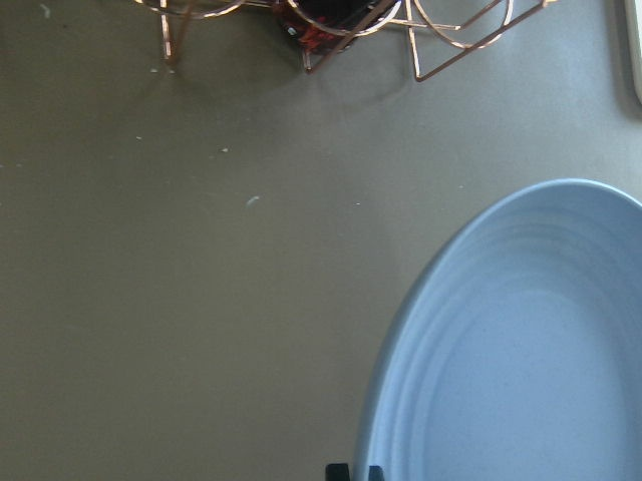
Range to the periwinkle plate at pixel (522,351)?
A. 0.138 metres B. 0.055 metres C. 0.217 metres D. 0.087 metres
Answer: C. 0.217 metres
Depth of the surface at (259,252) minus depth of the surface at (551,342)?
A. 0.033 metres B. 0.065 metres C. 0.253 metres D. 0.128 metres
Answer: B. 0.065 metres
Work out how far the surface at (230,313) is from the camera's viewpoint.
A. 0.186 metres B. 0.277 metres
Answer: B. 0.277 metres
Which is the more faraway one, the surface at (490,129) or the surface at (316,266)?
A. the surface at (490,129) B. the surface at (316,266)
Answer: A. the surface at (490,129)
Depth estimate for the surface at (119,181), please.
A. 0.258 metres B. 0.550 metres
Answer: A. 0.258 metres
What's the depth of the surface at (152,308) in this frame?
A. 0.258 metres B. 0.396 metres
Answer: A. 0.258 metres
